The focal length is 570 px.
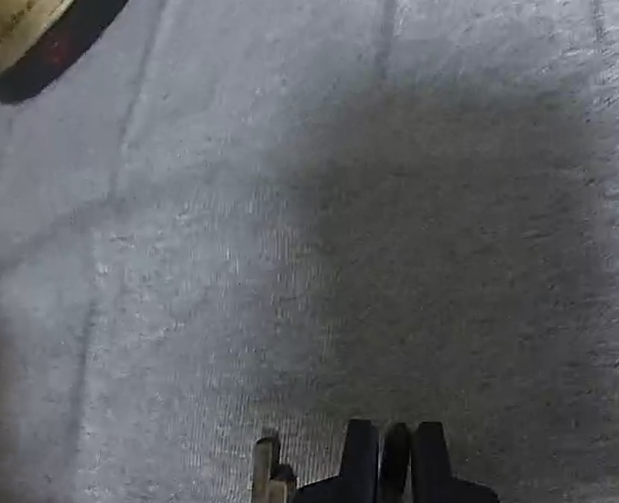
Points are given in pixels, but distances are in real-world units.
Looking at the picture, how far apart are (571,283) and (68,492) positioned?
0.177m

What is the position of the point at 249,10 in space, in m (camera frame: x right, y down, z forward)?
(-0.025, -0.093, 0.203)

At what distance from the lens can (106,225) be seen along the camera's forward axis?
0.202m

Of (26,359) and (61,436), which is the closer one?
(61,436)

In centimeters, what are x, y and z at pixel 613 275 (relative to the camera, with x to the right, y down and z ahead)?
(6.9, 0.5, 11.6)

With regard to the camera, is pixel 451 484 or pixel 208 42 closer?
pixel 451 484

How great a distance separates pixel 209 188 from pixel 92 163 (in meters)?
0.071

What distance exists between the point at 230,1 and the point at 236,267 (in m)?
0.115

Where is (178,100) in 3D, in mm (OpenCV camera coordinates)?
(-50, -57, 204)

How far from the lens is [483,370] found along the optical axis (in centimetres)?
12.4

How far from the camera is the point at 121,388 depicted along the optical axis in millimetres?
176

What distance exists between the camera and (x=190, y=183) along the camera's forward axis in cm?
18.7

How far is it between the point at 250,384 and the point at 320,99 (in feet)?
0.289

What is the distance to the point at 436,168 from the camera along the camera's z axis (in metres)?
0.146

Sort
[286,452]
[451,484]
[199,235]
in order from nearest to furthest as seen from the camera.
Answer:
[451,484] < [286,452] < [199,235]

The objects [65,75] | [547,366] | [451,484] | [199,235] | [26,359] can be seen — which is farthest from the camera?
[65,75]

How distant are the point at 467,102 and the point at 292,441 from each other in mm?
103

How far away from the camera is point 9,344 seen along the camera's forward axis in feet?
0.706

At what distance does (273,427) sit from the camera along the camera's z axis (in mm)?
145

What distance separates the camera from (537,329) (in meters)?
0.121

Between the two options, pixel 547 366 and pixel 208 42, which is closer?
pixel 547 366

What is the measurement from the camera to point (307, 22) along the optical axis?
0.186 meters

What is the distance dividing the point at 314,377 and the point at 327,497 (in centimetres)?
5.3
